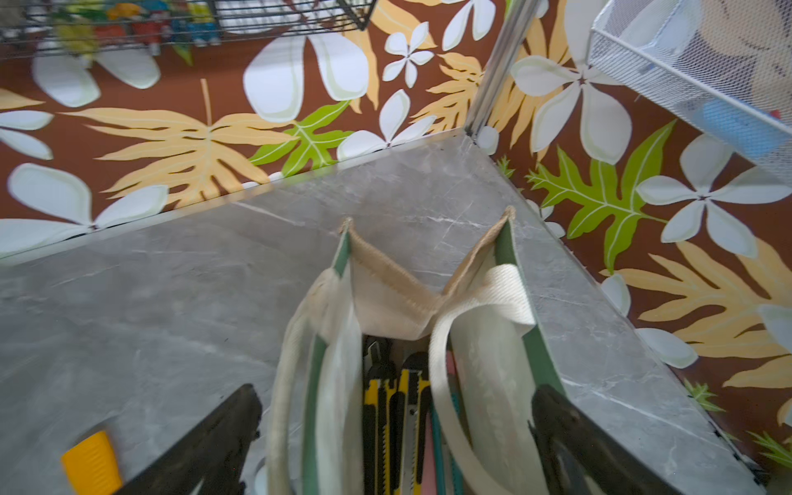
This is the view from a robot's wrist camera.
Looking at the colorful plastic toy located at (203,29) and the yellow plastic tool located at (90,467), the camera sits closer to the colorful plastic toy.
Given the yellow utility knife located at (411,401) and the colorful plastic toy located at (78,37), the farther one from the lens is the yellow utility knife.
